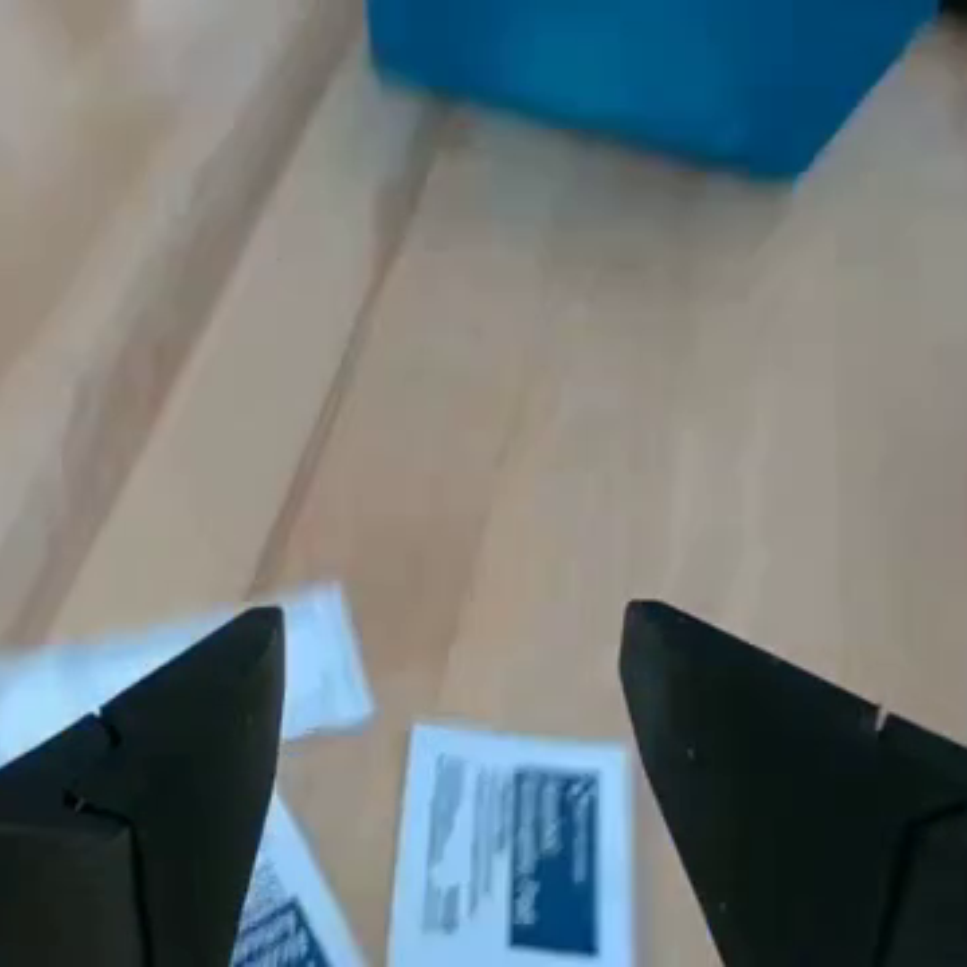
Relative to the gripper, the blue-printed alcohol pad packet at (514, 817) is on the right.
Judging by eye, the blue-printed alcohol pad packet at (514, 817) is 0.191 m from the camera.
